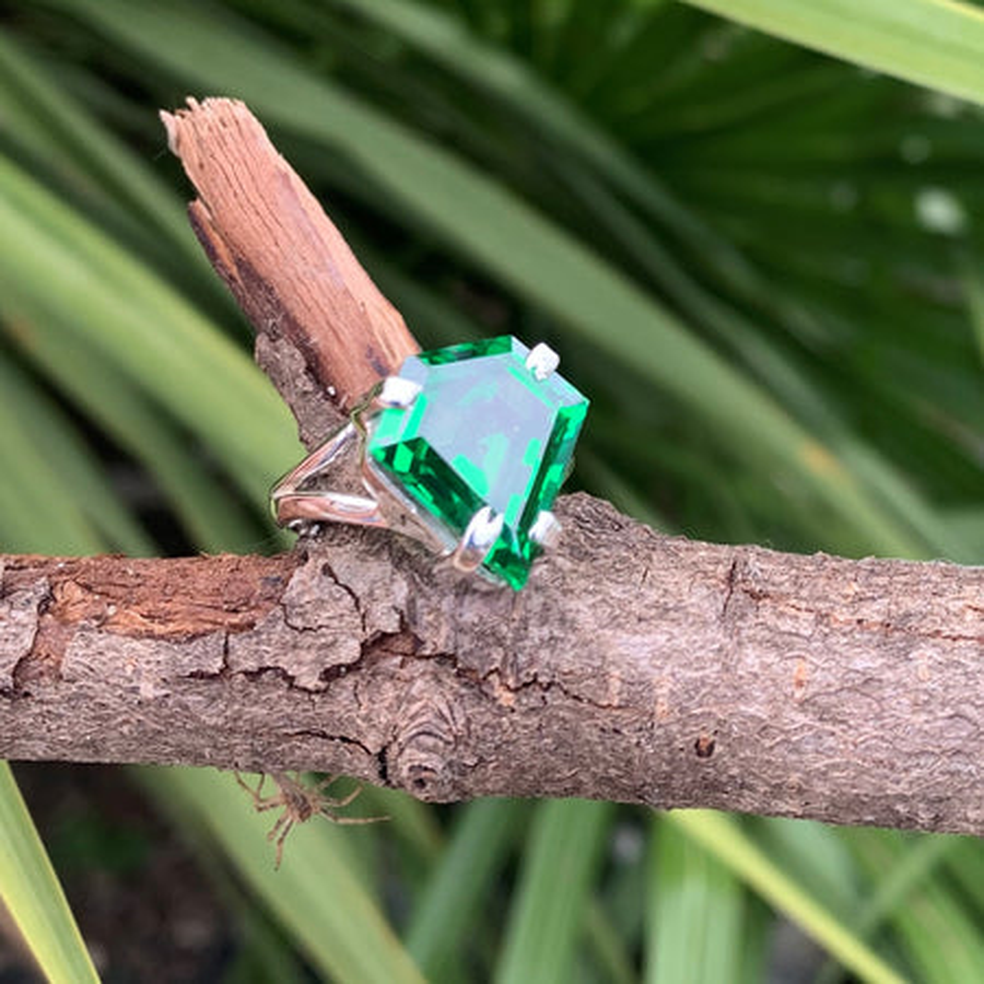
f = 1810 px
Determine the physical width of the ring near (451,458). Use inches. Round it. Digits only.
1
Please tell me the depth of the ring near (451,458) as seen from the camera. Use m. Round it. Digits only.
0.14
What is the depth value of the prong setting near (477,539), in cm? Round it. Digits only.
13
